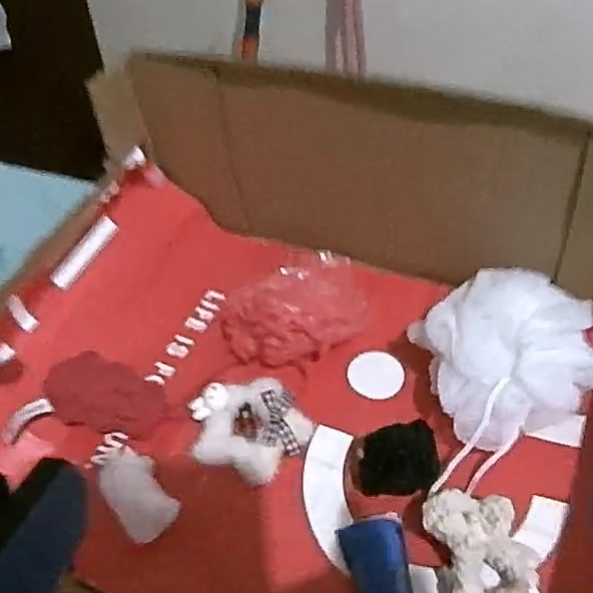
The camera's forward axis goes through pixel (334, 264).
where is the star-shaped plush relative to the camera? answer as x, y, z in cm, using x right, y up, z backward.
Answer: (-4.7, -7.3, -30.9)
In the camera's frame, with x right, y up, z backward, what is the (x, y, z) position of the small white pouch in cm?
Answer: (-9.7, -10.0, -27.4)
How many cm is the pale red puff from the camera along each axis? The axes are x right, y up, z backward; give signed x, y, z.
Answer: (-2.1, -1.4, -31.4)
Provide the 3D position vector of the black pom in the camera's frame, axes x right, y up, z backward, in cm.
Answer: (2.8, -7.8, -28.0)
